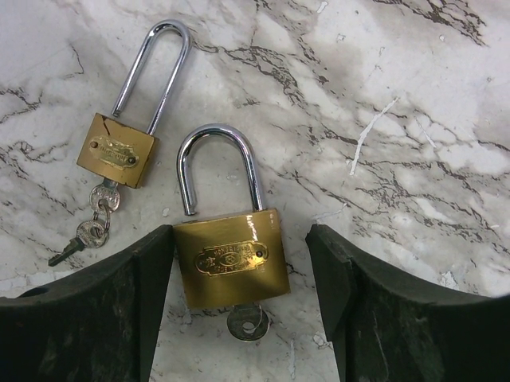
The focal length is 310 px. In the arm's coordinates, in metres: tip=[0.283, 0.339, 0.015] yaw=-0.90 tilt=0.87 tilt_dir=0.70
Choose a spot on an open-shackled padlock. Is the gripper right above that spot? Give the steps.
Open-shackled padlock: at (231, 259)
Spot straight below the gripper: (242, 230)
Offset right in the image ≈ -0.004 m
Offset up in the image ≈ -0.012 m
Image right, in the arm's axes = (cos(yaw), sin(yaw)) = (cos(-0.90), sin(-0.90)) = (0.622, -0.783)
Image up, in the arm's axes = (-sin(yaw), cos(yaw)) = (0.783, 0.622)
Move = offset right × image right + offset up × image up = -0.004 × (0.622, -0.783) + (-0.012) × (0.783, 0.622) = (-0.012, -0.004) m
New position = tip + move = (0.283, 0.339) + (-0.012, -0.004) = (0.271, 0.335) m
Length of the move = √((-0.012)² + (-0.004)²) = 0.013 m
Lined up (within 0.02 m)? 0.013 < 0.02, so yes
